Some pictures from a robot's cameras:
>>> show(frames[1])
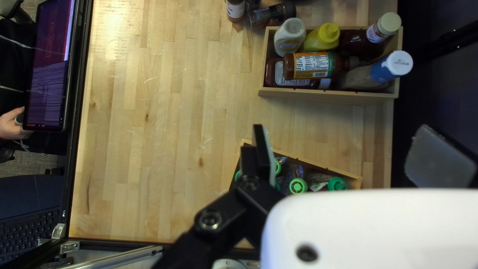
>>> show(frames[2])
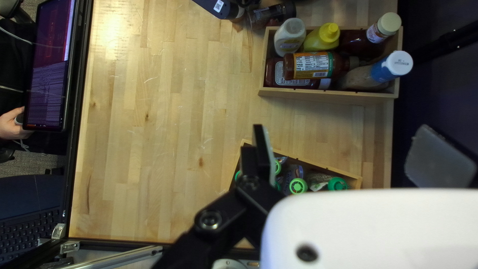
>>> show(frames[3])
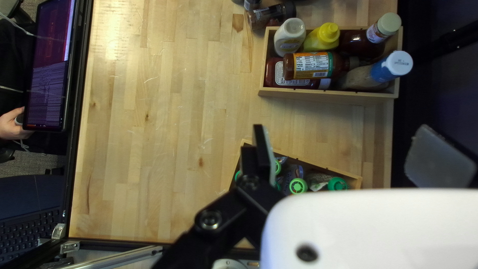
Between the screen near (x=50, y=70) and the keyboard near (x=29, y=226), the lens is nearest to the screen.
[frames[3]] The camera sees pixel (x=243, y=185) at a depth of 4.5 inches.
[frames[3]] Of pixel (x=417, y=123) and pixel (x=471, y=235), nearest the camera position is pixel (x=471, y=235).
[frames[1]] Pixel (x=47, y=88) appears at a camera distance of 26.5 inches.
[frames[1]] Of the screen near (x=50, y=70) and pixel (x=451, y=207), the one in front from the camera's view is pixel (x=451, y=207).
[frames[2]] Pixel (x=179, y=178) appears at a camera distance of 25.0 inches.
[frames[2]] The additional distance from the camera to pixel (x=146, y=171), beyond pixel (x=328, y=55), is 4.4 inches.
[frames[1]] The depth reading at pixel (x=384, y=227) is 2.9 inches.
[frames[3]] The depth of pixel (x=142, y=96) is 25.4 inches.
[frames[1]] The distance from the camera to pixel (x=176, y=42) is 25.7 inches.
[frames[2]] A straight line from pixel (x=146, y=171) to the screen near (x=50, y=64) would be 15.0 inches long.
